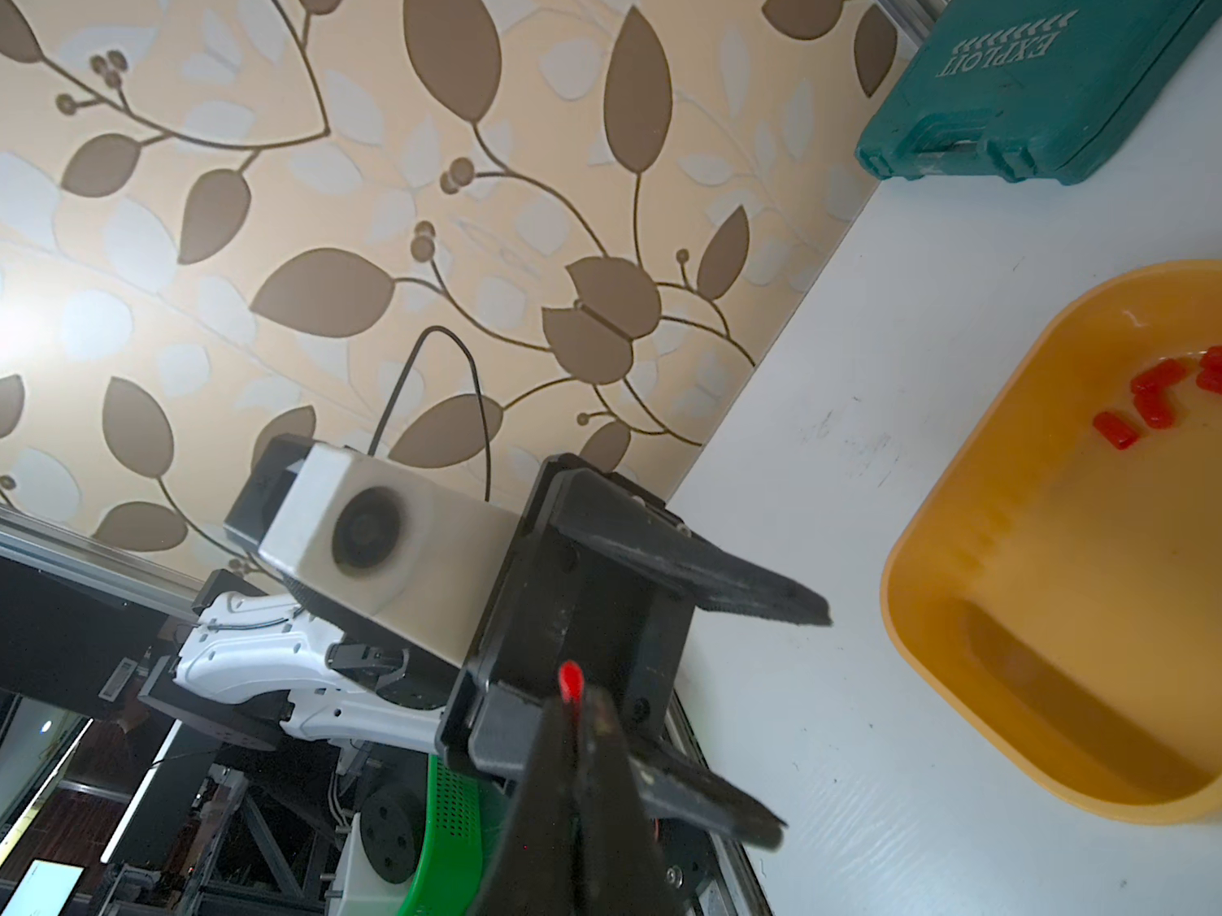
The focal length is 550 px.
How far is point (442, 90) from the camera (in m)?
0.578
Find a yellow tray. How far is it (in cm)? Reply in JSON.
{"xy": [1093, 575], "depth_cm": 30.6}
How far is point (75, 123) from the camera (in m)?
0.533
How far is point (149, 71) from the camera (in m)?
0.530
